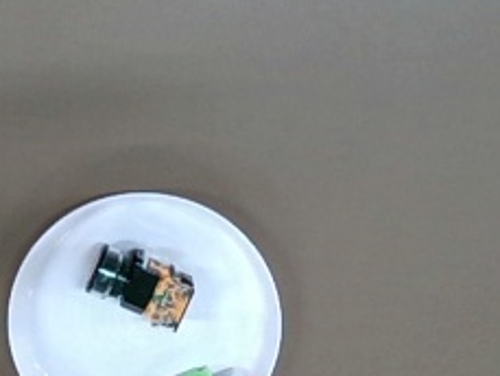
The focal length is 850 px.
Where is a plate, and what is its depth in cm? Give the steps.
Position in the image: (75, 342)
Edge pixels: (7, 323), (280, 323)
Span in the image = 280 - 7 = 273 px
Actual span: about 18.5 cm
Depth = focal length * actual span / span in the image = 850 * 18.5 / 273 = 57.6 cm
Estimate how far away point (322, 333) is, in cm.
58.4
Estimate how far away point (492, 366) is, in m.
0.58
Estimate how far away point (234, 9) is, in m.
0.56
